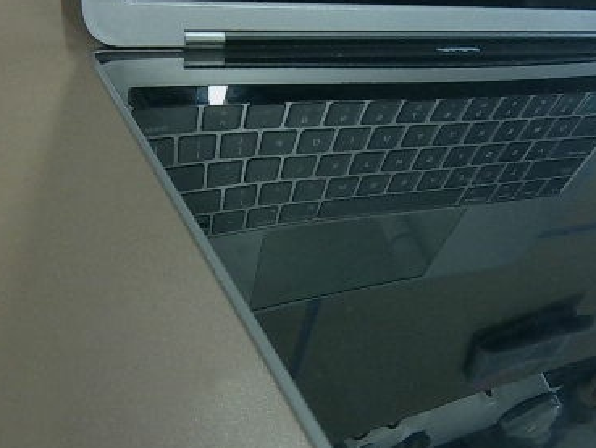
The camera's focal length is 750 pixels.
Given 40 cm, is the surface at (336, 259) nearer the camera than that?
Yes.
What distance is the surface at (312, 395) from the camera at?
Roughly 13.2 cm.
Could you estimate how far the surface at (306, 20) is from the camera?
The depth is 29.0 cm.
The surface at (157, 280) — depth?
About 29.1 cm.
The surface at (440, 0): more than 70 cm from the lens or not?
No.
